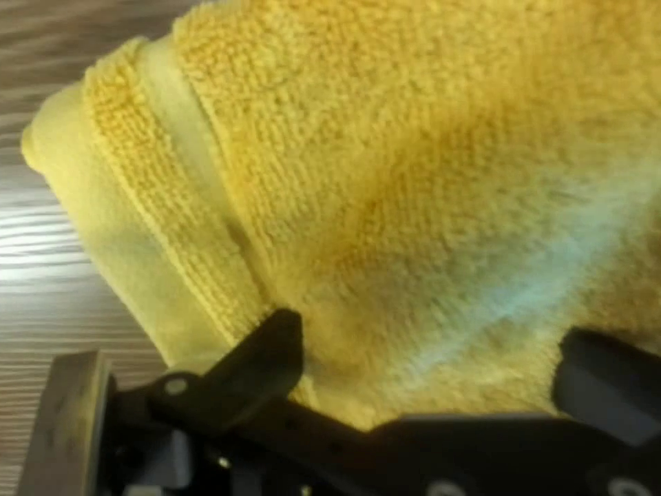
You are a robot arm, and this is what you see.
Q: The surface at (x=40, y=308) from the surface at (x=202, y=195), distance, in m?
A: 0.091 metres.
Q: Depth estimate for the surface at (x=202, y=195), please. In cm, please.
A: 12.8 centimetres.
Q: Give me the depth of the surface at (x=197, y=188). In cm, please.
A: 12.7 centimetres.
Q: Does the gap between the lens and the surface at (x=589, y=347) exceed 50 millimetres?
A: Yep.
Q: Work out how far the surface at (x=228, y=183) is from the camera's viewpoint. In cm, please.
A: 12.7 centimetres.
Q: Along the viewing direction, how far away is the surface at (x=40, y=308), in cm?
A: 17.7 centimetres.
